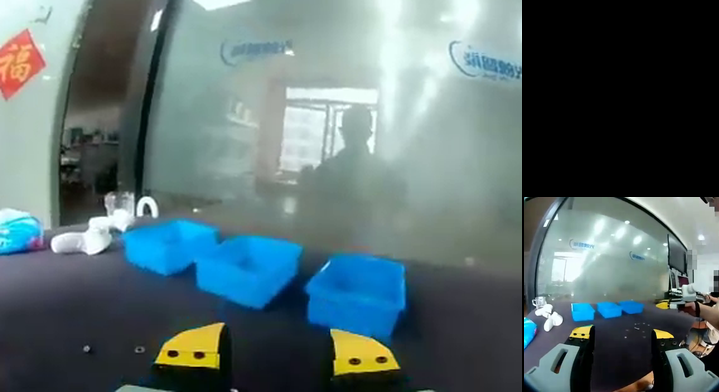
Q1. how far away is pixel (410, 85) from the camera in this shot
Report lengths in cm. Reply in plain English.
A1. Around 52.1 centimetres.

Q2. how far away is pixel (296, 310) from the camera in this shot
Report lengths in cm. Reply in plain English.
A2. Around 33.2 centimetres.

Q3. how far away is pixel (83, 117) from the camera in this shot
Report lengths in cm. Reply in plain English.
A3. Around 119.7 centimetres.

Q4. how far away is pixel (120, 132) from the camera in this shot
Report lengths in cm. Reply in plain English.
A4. Around 87.8 centimetres.

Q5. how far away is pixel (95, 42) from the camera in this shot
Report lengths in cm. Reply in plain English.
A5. Around 113.8 centimetres.

